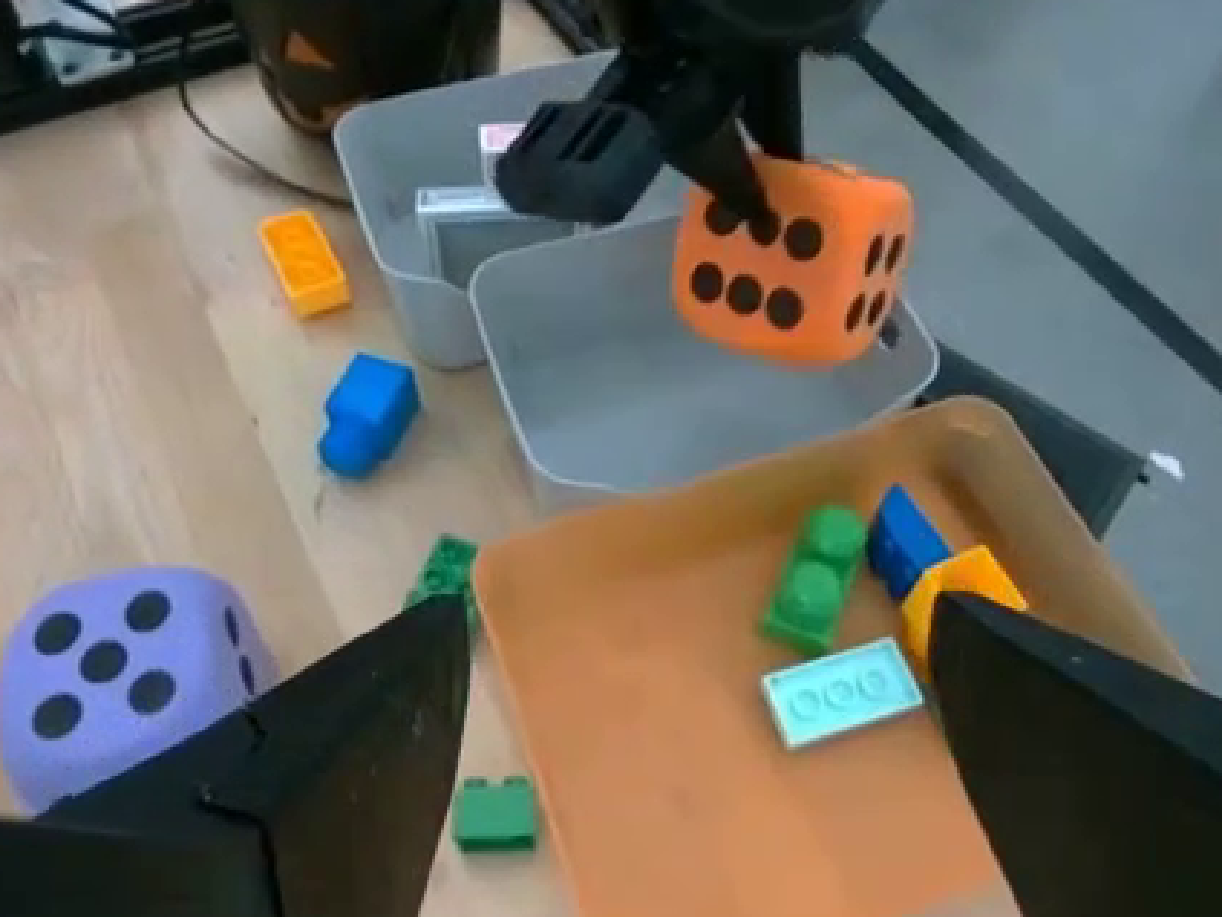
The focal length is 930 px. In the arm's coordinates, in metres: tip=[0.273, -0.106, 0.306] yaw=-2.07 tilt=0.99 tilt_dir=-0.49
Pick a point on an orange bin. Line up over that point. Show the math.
Orange bin: at (753, 852)
Spot straight below the gripper: below the image
Error right in the image ≈ 0.049 m
Error up in the image ≈ 0.047 m
Image right, in the arm's axes = (cos(yaw), sin(yaw)) = (cos(-2.07), sin(-2.07)) = (-0.479, -0.878)
Image up, in the arm's axes = (-sin(yaw), cos(yaw)) = (0.878, -0.479)
Move = error right × image right + error up × image up = 0.049 × (-0.479, -0.878) + 0.047 × (0.878, -0.479) = (0.018, -0.066) m
New position = tip + move = (0.273, -0.106) + (0.018, -0.066) = (0.291, -0.172) m
Distance to move = √(0.018² + (-0.066)²) = 0.068 m
Already lined up (within 0.02 m)? 0.068 ≥ 0.02, so no
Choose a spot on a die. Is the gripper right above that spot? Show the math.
Die: at (136, 661)
Spot straight below the gripper: below the image
Error right in the image ≈ -0.183 m
Error up in the image ≈ 0.091 m
Image right, in the arm's axes = (cos(yaw), sin(yaw)) = (cos(-2.07), sin(-2.07)) = (-0.479, -0.878)
Image up, in the arm's axes = (-sin(yaw), cos(yaw)) = (0.878, -0.479)
Move = error right × image right + error up × image up = -0.183 × (-0.479, -0.878) + 0.091 × (0.878, -0.479) = (0.168, 0.117) m
New position = tip + move = (0.273, -0.106) + (0.168, 0.117) = (0.441, 0.011) m
Distance to move = √(0.168² + 0.117²) = 0.205 m
Lined up (within 0.02 m)? 0.205 ≥ 0.02, so no
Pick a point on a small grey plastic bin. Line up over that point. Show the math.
Small grey plastic bin: at (644, 408)
Spot straight below the gripper: below the image
Error right in the image ≈ 0.007 m
Error up in the image ≈ 0.271 m
Image right, in the arm's axes = (cos(yaw), sin(yaw)) = (cos(-2.07), sin(-2.07)) = (-0.479, -0.878)
Image up, in the arm's axes = (-sin(yaw), cos(yaw)) = (0.878, -0.479)
Move = error right × image right + error up × image up = 0.007 × (-0.479, -0.878) + 0.271 × (0.878, -0.479) = (0.235, -0.136) m
New position = tip + move = (0.273, -0.106) + (0.235, -0.136) = (0.508, -0.242) m
Distance to move = √(0.235² + (-0.136)²) = 0.272 m
Already lined up (within 0.02 m)? 0.272 ≥ 0.02, so no
